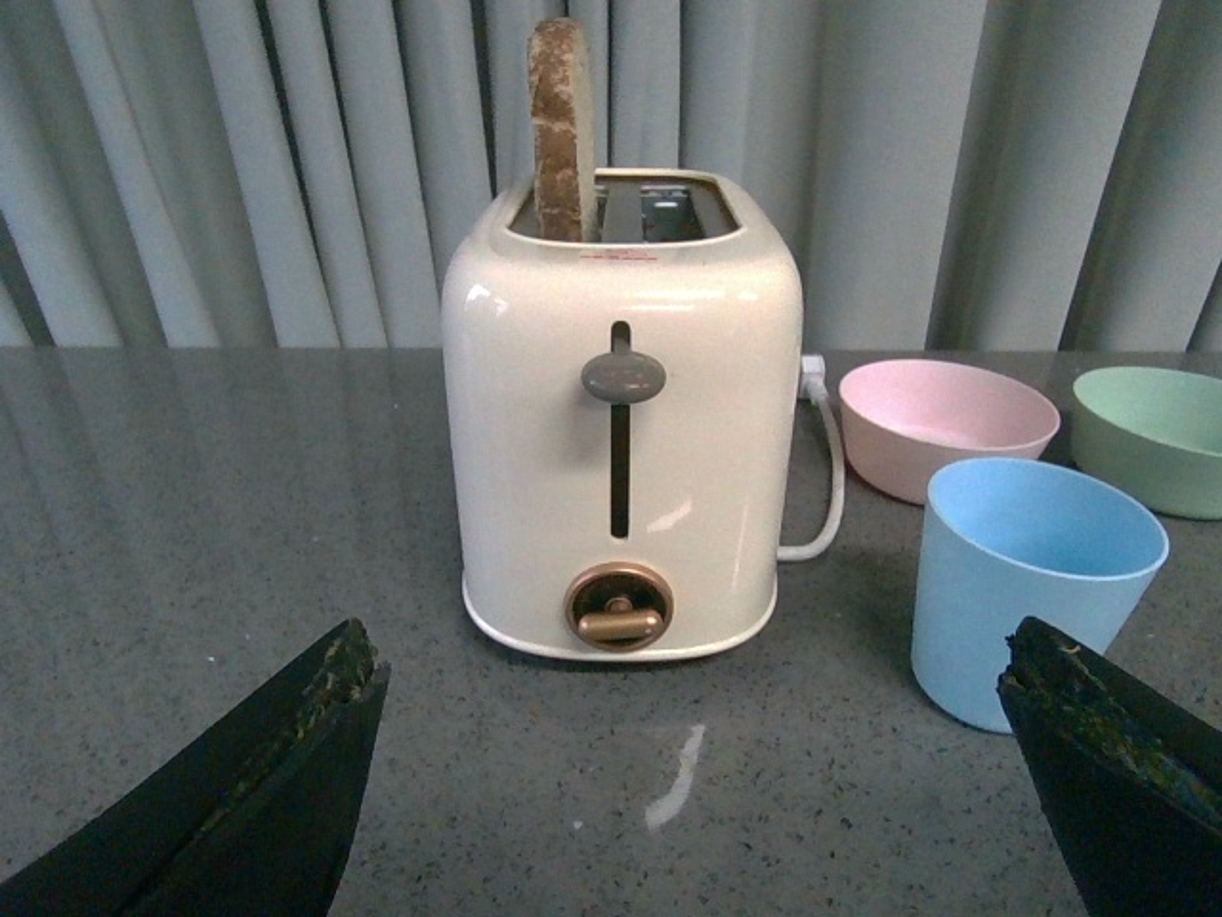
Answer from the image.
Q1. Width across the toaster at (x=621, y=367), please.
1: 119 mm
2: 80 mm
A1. 1

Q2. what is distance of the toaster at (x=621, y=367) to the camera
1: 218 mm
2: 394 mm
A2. 1

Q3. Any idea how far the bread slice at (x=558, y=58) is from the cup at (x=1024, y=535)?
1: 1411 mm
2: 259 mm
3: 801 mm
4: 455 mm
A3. 2

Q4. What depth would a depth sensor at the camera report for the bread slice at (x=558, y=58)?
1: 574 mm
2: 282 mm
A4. 2

